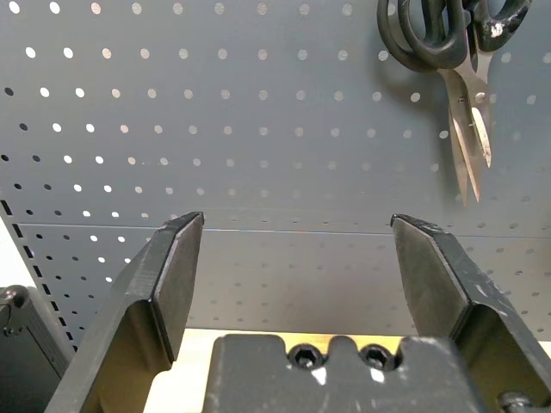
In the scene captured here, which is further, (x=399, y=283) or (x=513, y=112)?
(x=399, y=283)

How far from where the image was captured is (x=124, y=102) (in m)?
0.218

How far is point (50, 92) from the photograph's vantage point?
0.711ft

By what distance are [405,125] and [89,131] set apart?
21.0 centimetres

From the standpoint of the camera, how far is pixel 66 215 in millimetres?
268

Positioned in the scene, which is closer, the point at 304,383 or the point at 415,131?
the point at 304,383

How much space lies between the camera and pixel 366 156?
23.1 cm

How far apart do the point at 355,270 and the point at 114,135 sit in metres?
0.211

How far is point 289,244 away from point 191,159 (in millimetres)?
101

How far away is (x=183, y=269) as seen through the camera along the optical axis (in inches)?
4.08

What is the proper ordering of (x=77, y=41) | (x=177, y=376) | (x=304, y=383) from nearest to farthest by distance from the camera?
1. (x=304, y=383)
2. (x=77, y=41)
3. (x=177, y=376)

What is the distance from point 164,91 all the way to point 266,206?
0.346 feet

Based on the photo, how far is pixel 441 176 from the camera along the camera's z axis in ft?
0.776

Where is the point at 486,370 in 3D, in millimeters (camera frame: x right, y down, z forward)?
(47, 36, 74)

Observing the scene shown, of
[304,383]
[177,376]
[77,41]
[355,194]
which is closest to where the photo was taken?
[304,383]

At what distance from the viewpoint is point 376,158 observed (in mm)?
232

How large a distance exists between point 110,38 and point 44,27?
0.038 meters

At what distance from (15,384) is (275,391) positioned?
67.8cm

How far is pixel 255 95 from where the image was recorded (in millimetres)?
213

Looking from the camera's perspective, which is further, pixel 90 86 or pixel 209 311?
pixel 209 311

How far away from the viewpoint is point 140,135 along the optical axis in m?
0.230

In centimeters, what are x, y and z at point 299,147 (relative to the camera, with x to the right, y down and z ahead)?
(1.7, -4.0, 23.0)

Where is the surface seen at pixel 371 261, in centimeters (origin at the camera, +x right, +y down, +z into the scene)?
(8.1, 4.5, 27.9)
